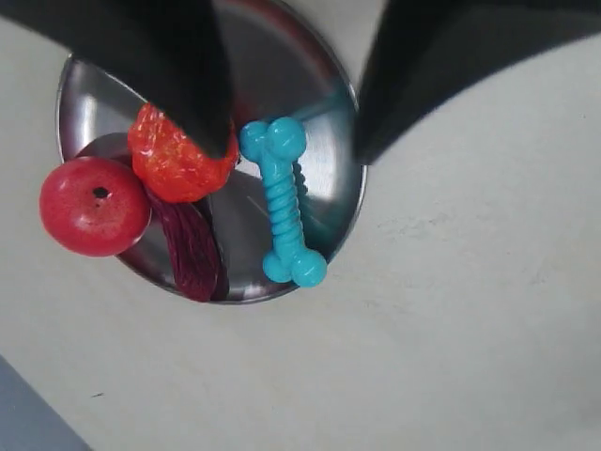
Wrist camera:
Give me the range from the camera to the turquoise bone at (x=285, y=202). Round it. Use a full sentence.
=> The camera is separated from the turquoise bone at (x=285, y=202) by 0.36 m.
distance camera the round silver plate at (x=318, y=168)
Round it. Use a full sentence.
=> The round silver plate at (x=318, y=168) sits 0.37 m from the camera.
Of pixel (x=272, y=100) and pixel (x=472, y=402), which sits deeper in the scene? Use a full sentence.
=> Between pixel (x=472, y=402) and pixel (x=272, y=100), the one that lies farther from the camera is pixel (x=472, y=402).
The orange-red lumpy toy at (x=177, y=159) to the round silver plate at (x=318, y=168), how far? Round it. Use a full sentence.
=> distance from the orange-red lumpy toy at (x=177, y=159) to the round silver plate at (x=318, y=168) is roughly 0.11 m
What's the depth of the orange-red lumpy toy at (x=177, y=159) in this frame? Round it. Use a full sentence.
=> The orange-red lumpy toy at (x=177, y=159) lies at roughly 0.33 m from the camera.
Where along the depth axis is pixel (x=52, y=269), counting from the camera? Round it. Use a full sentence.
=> The distance from the camera to pixel (x=52, y=269) is 0.49 m.
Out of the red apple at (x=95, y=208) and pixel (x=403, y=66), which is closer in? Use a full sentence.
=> Of the red apple at (x=95, y=208) and pixel (x=403, y=66), the camera is closer to pixel (x=403, y=66).
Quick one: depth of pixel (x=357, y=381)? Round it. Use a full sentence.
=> Pixel (x=357, y=381) appears at a camera distance of 0.45 m.
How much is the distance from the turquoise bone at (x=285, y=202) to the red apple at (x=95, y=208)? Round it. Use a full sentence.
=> A string stretched from the turquoise bone at (x=285, y=202) to the red apple at (x=95, y=208) would measure 0.15 m.
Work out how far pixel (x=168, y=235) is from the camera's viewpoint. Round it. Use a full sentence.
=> The picture puts pixel (x=168, y=235) at a depth of 0.40 m.
